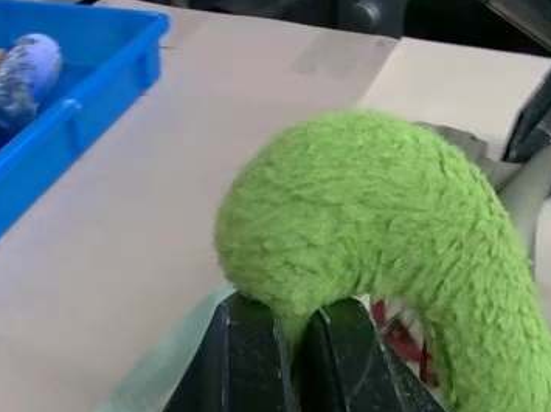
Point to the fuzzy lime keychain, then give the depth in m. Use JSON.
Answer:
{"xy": [419, 256], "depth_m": 0.092}

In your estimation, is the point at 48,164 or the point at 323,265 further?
the point at 48,164

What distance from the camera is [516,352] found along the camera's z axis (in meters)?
0.092

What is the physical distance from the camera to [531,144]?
225 millimetres

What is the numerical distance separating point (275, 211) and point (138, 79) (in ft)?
1.647

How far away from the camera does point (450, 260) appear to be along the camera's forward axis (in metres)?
0.093

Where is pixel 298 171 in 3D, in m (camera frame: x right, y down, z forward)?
(0.003, -0.005, 0.092)

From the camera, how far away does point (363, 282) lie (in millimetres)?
92

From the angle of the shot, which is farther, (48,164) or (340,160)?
(48,164)

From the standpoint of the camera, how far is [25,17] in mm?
624

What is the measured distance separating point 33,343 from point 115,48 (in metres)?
0.351

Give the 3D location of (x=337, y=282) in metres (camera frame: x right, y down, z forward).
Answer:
(0.009, 0.011, 0.090)

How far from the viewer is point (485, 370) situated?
0.300ft

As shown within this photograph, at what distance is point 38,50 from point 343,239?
0.532 metres

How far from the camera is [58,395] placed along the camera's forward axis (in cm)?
31.6

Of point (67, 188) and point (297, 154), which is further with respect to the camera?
point (67, 188)

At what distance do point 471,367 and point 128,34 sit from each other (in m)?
0.569

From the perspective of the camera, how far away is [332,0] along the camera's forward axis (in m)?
1.112
